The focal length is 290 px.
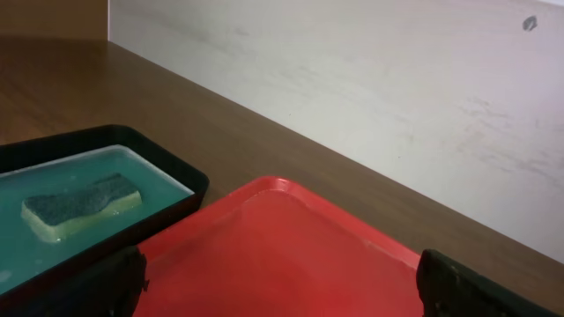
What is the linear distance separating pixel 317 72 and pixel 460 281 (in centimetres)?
61.0

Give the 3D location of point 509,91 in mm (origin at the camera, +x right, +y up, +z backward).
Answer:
(391, 113, -480)

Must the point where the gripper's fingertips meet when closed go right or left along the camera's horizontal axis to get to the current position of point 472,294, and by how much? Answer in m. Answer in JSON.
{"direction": "right", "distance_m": 0.047}

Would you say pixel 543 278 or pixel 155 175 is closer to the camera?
pixel 155 175

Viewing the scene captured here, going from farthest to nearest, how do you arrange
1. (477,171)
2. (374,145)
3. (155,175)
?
(374,145) → (477,171) → (155,175)

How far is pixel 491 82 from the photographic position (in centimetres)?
48.9

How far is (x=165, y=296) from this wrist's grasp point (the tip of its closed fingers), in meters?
0.212

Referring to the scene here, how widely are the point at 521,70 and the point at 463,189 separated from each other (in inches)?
8.94

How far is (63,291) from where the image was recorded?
2.48 inches

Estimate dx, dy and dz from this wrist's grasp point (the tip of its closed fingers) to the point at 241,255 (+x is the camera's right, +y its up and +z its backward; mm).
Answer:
(-43, -76, -226)

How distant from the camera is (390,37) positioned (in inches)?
21.58

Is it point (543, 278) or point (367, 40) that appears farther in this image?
point (367, 40)

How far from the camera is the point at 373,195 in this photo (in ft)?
1.758

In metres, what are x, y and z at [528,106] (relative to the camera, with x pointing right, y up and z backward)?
(0.417, 0.084, -0.474)

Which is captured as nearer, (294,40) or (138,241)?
(138,241)

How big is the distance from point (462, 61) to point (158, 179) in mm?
541

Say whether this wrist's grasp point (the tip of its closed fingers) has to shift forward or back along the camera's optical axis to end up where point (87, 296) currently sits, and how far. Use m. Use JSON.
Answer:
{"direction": "back", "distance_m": 0.027}

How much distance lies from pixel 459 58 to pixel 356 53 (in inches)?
7.33

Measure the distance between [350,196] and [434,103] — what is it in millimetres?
243

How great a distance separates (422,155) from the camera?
1.889ft

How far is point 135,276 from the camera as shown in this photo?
8.9 cm

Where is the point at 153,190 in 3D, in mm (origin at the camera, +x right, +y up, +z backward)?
(-162, -43, -367)

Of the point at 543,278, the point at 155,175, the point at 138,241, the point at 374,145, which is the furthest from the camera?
the point at 374,145

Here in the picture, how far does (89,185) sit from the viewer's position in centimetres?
32.4

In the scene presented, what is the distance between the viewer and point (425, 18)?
513 millimetres

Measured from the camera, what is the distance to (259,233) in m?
0.360

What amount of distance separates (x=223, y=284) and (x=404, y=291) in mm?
215
